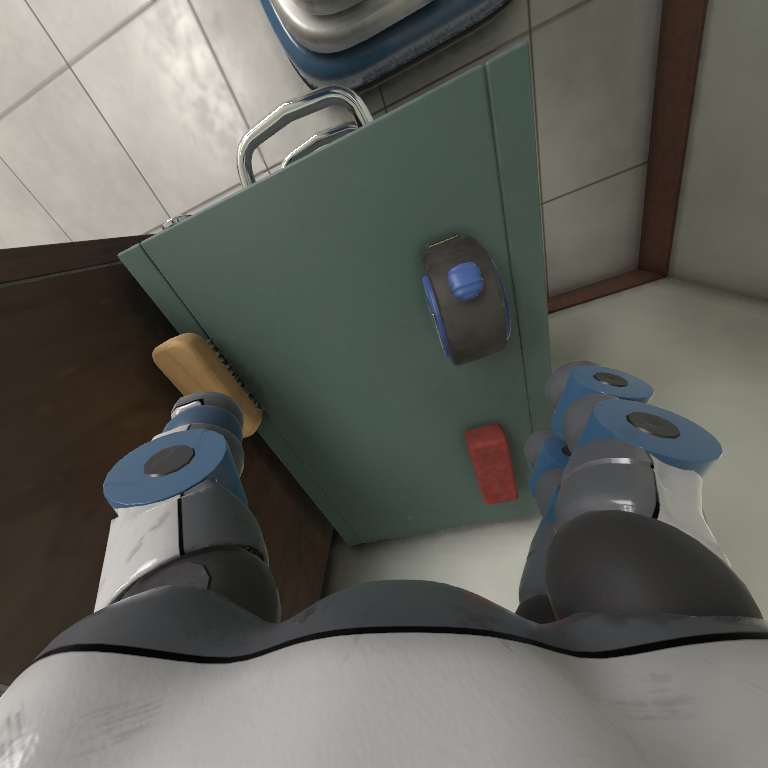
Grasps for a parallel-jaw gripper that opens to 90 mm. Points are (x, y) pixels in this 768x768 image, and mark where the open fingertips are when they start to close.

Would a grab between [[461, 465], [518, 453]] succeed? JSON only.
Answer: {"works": true}

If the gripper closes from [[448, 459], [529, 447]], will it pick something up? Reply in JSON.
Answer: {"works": true}

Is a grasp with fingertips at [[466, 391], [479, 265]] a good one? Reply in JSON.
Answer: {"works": false, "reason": "finger_hits_object"}

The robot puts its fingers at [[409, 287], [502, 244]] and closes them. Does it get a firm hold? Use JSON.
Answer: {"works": true}

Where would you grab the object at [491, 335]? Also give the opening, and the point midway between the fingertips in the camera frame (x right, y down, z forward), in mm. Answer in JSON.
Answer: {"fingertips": [[413, 317], [514, 282]], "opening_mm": 61, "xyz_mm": [47, -50, 168]}

